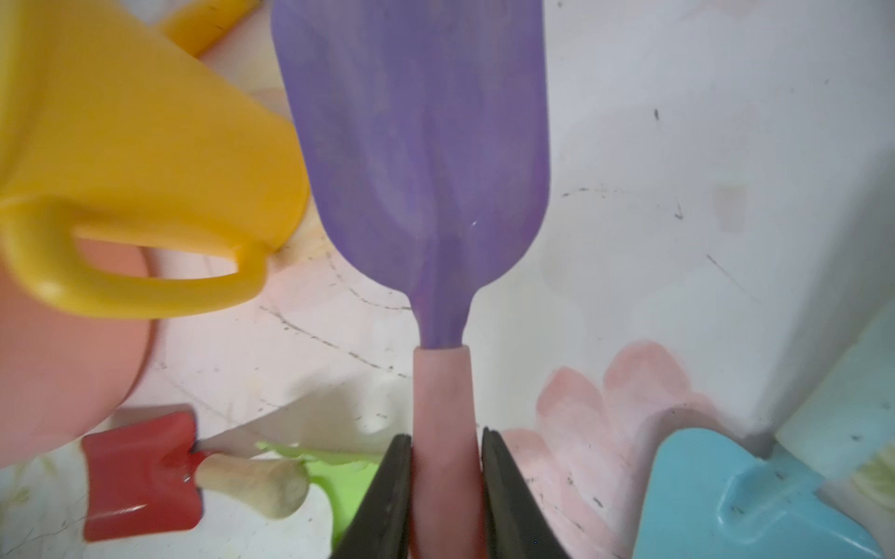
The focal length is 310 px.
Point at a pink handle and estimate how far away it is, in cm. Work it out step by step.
Pixel: (449, 499)
Edges: (413, 452), (478, 452)
Apparent span = 478 − 413 = 65 px
Real span ≈ 1.7 cm
Depth = focal length × real span ÷ apparent span = 310 × 1.7 ÷ 65 = 8.1 cm
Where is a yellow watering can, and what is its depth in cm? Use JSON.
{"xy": [144, 156], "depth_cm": 11.7}
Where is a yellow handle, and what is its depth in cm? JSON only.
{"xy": [88, 292], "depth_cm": 10.6}
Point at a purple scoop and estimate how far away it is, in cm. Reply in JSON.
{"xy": [415, 80], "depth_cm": 8.6}
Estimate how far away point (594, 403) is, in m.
0.142
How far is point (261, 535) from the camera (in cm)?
19.0
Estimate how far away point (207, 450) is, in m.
0.205
